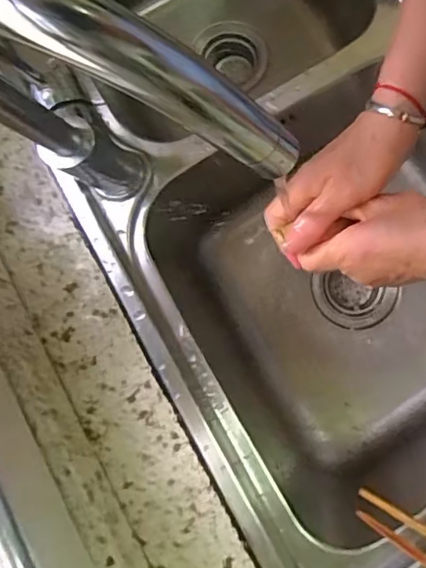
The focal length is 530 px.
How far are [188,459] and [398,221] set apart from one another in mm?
263

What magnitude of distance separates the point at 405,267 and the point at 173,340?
216 mm

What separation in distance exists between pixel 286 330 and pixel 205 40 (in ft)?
1.36

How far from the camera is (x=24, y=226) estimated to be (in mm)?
516

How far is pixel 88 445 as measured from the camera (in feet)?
1.58

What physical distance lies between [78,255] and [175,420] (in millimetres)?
165

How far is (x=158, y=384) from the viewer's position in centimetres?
48.6

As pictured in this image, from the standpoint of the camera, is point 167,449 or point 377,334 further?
point 377,334

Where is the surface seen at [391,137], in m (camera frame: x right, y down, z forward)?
(0.123, -0.101, 0.334)

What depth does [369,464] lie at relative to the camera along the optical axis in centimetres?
61.6

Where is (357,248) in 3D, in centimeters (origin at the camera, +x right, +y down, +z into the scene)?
(10.0, -2.6, 35.1)

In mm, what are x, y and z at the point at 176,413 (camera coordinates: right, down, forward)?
(-22, 98, 480)

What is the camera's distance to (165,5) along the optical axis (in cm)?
69.4

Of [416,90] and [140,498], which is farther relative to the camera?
[140,498]

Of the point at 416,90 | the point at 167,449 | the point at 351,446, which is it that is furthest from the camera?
the point at 351,446

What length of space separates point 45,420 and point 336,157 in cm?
29.6

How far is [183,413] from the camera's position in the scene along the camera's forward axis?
1.563 feet

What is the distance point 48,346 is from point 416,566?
1.125 feet

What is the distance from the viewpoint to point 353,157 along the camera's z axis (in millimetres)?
344

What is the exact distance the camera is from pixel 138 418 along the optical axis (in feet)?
1.59

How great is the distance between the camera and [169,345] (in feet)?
1.57

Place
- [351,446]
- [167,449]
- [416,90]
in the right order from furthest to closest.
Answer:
[351,446]
[167,449]
[416,90]
